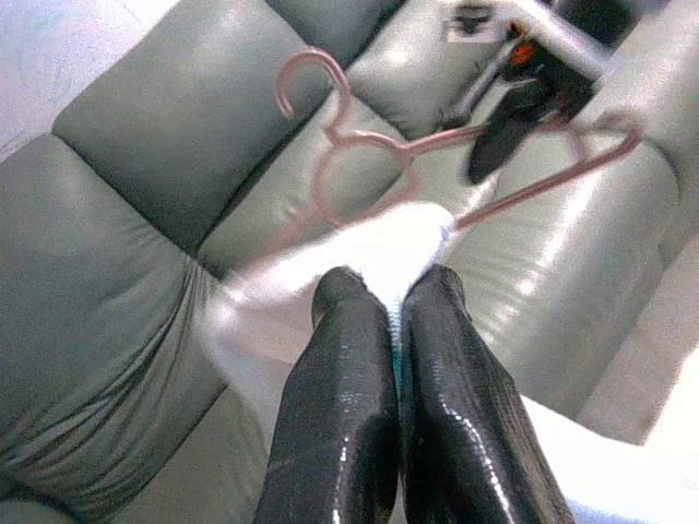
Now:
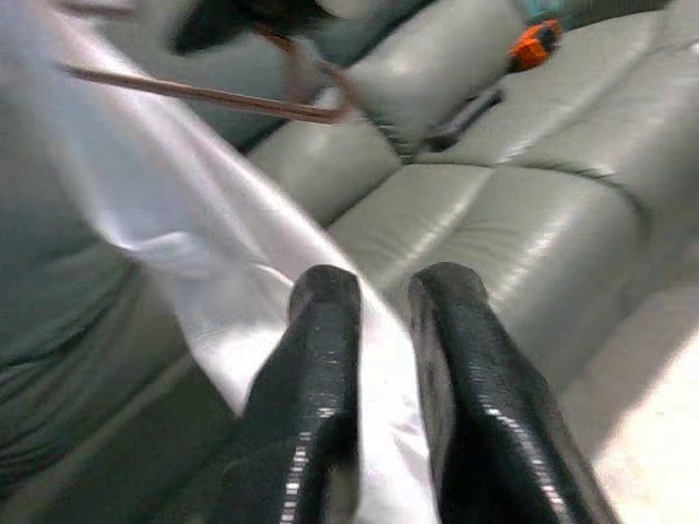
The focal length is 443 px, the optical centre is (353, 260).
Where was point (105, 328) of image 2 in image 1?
[164, 357]
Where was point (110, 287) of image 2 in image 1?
[162, 318]
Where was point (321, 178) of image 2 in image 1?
[343, 179]
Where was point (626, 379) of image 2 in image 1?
[679, 325]
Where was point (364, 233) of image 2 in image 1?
hidden
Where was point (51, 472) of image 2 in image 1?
[139, 500]
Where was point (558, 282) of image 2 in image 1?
[601, 240]
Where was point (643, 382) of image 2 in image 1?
[698, 326]
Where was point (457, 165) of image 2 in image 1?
hidden
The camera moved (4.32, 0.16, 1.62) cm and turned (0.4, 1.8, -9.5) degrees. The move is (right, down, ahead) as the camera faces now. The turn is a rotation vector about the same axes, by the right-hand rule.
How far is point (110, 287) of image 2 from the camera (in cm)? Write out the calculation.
Match in image 1: (162, 318)
Lens distortion: small
Without the rotation = (162, 318) rotated by (-0.4, -1.8, 9.5) degrees = (138, 288)
Shift in x = 138 - 110 = 28 px
Pixels from centre = 138 - 353 = -215 px
Depth = (focal length * move right - pixels from centre * move ahead) / shift = (443 * 4.32 - (-215) * 1.62) / 28 = (1913.76 - (-348.3)) / 28 = 2262.06 / 28 = 80.8 cm
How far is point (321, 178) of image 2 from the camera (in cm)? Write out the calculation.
Match in image 1: (343, 179)
Lens distortion: small
Without the rotation = (343, 179) rotated by (-0.4, -1.8, 9.5) degrees = (342, 180)
Shift in x = 342 - 321 = 21 px
Pixels from centre = 342 - 353 = -11 px
Depth = (focal length * move right - pixels from centre * move ahead) / shift = (443 * 4.32 - (-11) * 1.62) / 21 = (1913.76 - (-17.82)) / 21 = 1931.58 / 21 = 92.0 cm
